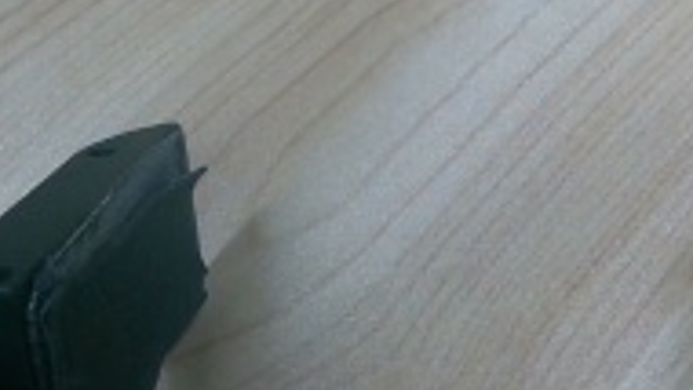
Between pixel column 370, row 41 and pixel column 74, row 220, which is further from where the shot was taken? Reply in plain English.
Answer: Of pixel column 74, row 220 and pixel column 370, row 41, the one sitting further away is pixel column 370, row 41.
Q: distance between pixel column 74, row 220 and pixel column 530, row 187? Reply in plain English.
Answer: The Euclidean distance from pixel column 74, row 220 to pixel column 530, row 187 measures 6.0 cm.
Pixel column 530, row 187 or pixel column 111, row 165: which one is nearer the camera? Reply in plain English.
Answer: Weighing pixel column 530, row 187 against pixel column 111, row 165 for camera distance, the nearer is pixel column 111, row 165.
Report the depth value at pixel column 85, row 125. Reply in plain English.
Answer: The z-distance from the camera to pixel column 85, row 125 is 12.0 cm.
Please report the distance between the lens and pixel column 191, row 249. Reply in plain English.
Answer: Pixel column 191, row 249 has a depth from the camera of 10.2 cm.
